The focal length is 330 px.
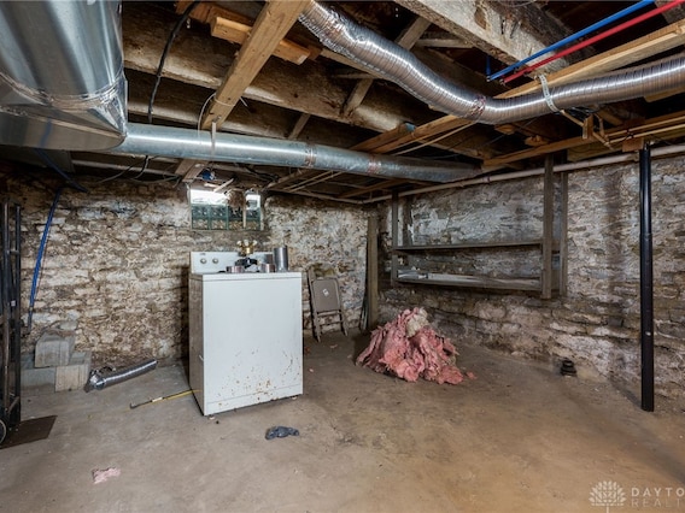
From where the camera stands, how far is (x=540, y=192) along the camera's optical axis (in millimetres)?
3074

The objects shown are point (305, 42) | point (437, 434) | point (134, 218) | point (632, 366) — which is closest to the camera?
point (305, 42)

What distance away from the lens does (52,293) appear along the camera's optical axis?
2892 millimetres

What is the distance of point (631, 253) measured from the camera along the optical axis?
8.46ft

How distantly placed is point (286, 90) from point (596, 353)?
10.3 feet

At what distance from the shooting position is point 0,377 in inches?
90.1

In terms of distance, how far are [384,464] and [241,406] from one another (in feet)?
3.76

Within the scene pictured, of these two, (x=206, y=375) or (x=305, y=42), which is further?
(x=206, y=375)

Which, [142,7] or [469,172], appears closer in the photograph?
[142,7]

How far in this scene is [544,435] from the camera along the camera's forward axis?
2.05 metres

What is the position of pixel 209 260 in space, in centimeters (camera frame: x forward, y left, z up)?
(283, 116, -4)

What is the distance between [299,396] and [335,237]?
238cm

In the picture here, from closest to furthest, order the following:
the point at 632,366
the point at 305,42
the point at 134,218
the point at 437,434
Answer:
the point at 305,42, the point at 437,434, the point at 632,366, the point at 134,218

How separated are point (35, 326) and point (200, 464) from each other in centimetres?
226

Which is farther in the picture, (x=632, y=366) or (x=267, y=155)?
(x=632, y=366)

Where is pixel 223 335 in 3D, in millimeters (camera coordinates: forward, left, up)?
(2327, 852, -566)

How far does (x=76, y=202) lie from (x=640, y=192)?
15.1 ft

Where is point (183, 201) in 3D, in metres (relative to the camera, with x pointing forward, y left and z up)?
(3.48, 1.70, 0.59)

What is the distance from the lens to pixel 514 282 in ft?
9.76

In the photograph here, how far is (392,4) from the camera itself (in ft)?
4.24

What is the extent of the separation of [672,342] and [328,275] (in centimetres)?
335

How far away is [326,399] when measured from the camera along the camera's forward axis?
8.43 feet

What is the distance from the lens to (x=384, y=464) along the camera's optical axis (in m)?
1.77
